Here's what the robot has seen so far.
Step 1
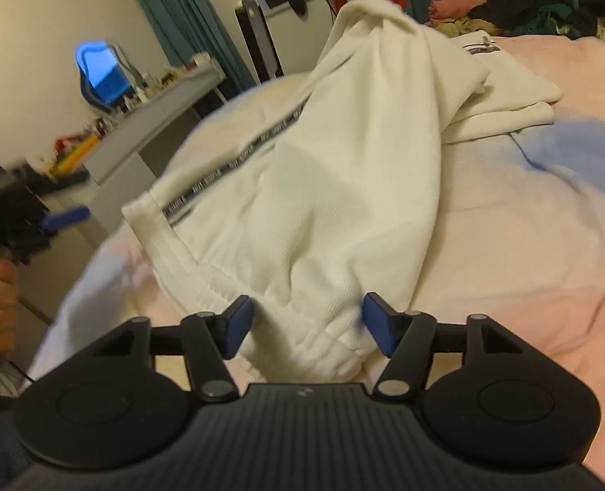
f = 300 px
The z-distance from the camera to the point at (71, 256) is 131 centimetres.
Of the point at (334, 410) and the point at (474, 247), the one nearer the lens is the point at (334, 410).
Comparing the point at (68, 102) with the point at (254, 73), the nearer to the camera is the point at (68, 102).
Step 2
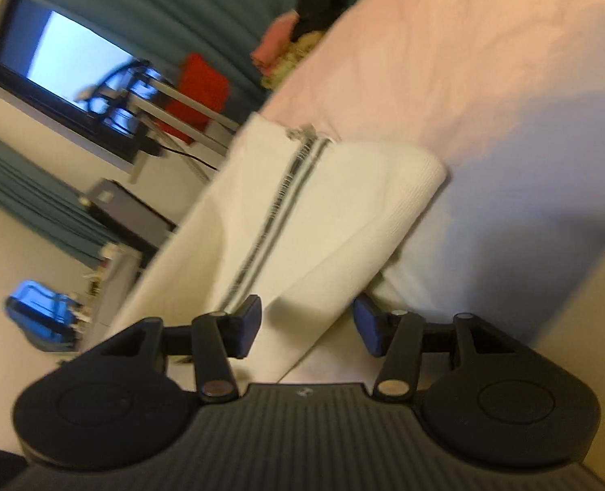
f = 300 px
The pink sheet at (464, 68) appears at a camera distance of 14 centimetres.
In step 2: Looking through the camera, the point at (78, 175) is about 146 centimetres away.
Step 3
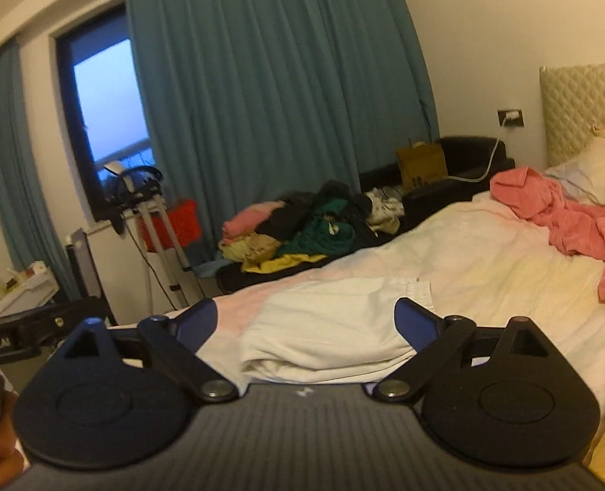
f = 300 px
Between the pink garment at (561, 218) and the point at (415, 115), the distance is 133 centimetres.
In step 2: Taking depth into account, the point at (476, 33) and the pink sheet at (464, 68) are 4 centimetres apart.
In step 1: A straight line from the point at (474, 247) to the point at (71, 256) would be 179 centimetres long.
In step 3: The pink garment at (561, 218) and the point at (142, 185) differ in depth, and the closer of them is the pink garment at (561, 218).
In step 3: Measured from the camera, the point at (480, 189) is 110 centimetres away.
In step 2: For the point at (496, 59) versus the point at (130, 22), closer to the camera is the point at (496, 59).
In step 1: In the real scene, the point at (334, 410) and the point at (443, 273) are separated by 15 centimetres, point to point.
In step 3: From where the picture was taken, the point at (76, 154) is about 156 centimetres away.
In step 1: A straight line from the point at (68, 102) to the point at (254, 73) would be 122 centimetres long.
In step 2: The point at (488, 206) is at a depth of 11 centimetres.
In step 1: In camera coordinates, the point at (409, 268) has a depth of 16 centimetres.
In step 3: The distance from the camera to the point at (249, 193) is 170 centimetres.
